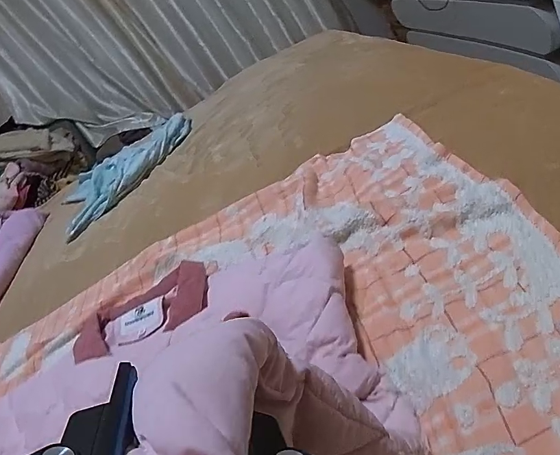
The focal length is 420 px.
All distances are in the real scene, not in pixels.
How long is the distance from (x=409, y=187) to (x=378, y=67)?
0.545m

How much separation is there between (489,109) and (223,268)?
47.7 centimetres

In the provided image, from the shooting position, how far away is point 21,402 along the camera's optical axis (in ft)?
1.451

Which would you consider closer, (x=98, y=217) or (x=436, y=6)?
(x=98, y=217)

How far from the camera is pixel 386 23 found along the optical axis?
2.579 meters

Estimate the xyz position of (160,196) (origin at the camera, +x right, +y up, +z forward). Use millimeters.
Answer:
(-288, 79, 997)

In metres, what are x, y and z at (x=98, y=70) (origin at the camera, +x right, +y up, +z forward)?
(-1.116, 1.058, 2.422)

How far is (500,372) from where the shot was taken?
0.937 ft

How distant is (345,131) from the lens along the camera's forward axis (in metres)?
0.755

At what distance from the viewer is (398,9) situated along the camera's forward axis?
1.944 metres

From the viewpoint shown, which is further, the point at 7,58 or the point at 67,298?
the point at 7,58

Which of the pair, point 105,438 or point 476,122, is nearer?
point 105,438

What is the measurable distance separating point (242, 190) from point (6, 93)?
2421 mm

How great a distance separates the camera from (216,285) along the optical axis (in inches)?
20.99

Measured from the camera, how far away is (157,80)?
254.8cm

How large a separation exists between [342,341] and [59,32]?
2.727 metres

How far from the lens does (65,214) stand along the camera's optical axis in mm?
1400
